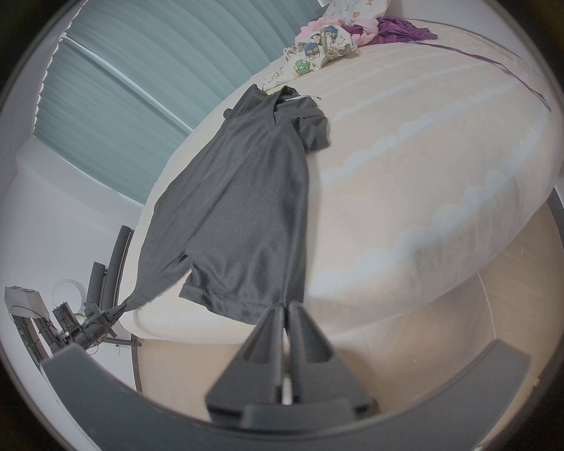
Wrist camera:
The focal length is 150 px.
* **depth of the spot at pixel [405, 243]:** 7.7 cm
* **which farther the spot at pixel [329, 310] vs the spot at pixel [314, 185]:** the spot at pixel [314, 185]
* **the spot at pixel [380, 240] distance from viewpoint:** 8.6 cm
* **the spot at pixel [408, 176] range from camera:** 8.6 cm
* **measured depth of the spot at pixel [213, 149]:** 32.7 cm
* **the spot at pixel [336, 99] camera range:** 16.7 cm
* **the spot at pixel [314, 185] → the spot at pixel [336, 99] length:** 15.4 cm
